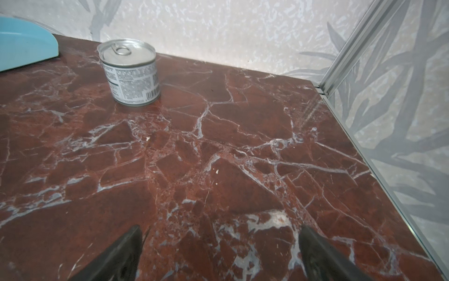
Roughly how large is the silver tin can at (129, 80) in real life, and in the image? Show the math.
Real size ~ 9.7 cm
Edge pixels: (125, 38), (132, 105)
Size in the image = sqrt((132 - 125)**2 + (105 - 38)**2) = 67 px
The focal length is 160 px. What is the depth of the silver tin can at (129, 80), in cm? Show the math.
Distance from the camera = focal length * real size / size in the image = 160 * 9.7 / 67 = 23.2 cm
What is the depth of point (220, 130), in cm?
24.8
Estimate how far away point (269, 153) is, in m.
0.24
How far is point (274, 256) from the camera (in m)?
0.16
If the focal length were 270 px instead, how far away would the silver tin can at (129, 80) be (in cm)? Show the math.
Distance from the camera = focal length * real size / size in the image = 270 * 9.7 / 67 = 39.1 cm
